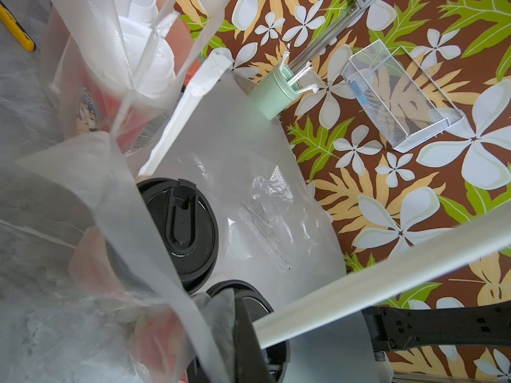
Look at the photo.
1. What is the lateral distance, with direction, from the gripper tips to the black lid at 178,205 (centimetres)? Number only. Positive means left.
3.9
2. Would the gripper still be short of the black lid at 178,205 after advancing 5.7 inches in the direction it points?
no
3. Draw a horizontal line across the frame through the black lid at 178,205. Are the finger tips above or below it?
below
